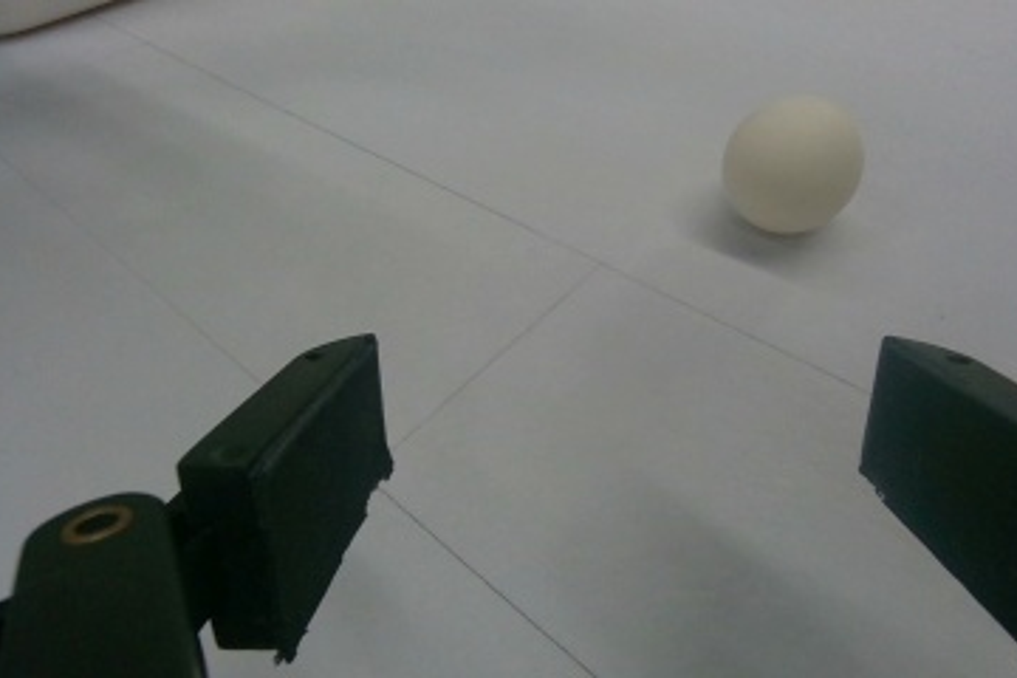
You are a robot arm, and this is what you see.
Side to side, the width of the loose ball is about 4 cm.
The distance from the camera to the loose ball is 17 cm.
